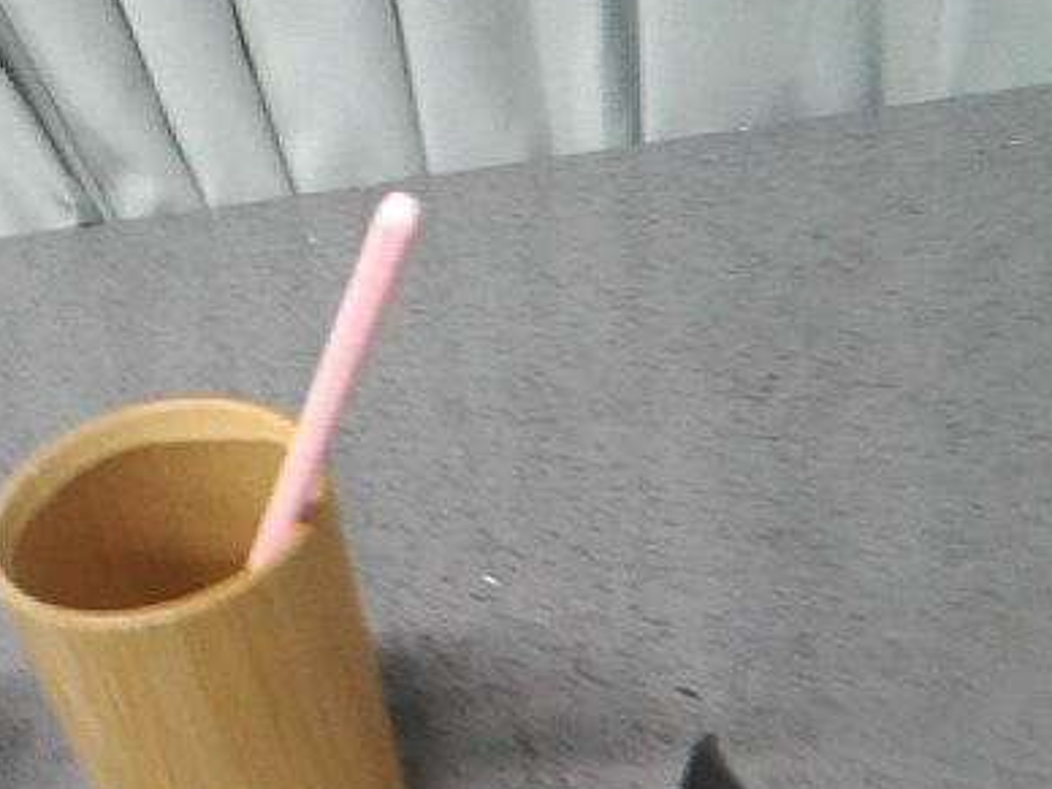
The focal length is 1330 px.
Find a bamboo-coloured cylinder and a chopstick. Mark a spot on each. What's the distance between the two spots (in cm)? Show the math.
Bamboo-coloured cylinder: at (210, 687), depth ~ 28.8 cm
Chopstick: at (334, 383), depth ~ 25.8 cm
Offset across the image ~ 6.8 cm
Depth offset = 28.8 - 25.8 = 3.0 cm
Straight-line distance = sqrt(offset across the image**2 + depth offset**2) = sqrt(6.8**2 + 3.0**2) = 7.4 cm
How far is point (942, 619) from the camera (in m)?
0.40
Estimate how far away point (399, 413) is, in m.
0.54
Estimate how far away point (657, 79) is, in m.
0.64
